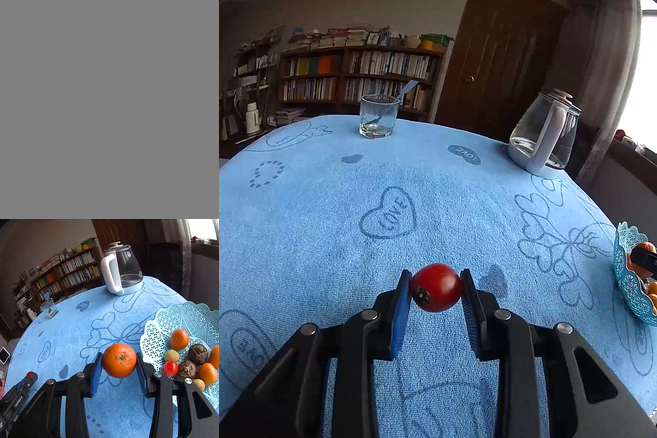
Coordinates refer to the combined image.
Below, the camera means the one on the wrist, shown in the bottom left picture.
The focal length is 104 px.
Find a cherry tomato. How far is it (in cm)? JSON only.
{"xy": [170, 368], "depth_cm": 13.5}
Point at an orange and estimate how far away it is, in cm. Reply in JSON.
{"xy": [119, 360], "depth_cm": 9.7}
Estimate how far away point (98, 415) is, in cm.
12.9
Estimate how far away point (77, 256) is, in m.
1.284
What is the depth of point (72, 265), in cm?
139.5
